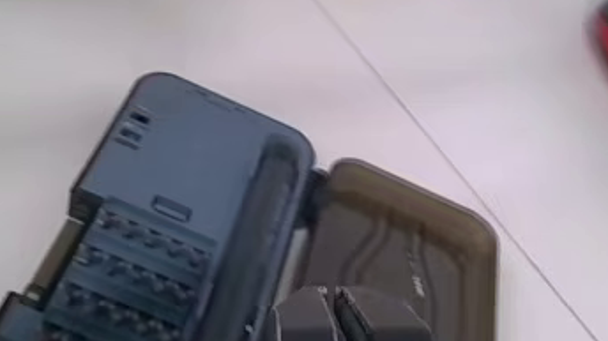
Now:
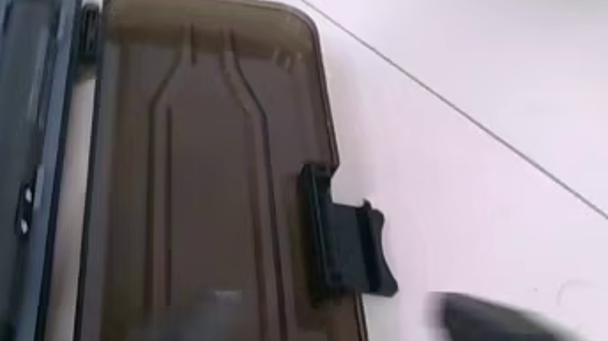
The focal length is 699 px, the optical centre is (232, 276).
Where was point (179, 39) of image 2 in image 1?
[377, 212]
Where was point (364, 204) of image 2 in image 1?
out of view
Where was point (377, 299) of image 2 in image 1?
out of view
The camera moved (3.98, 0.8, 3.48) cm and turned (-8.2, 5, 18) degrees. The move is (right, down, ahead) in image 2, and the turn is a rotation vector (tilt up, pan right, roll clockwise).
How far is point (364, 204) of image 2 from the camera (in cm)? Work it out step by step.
Match in image 1: out of view, so can't triangulate
Depth by eye ≈ 24.0 cm
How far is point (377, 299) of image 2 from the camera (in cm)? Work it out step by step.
Match in image 1: out of view, so can't triangulate
Depth by eye ≈ 22.8 cm
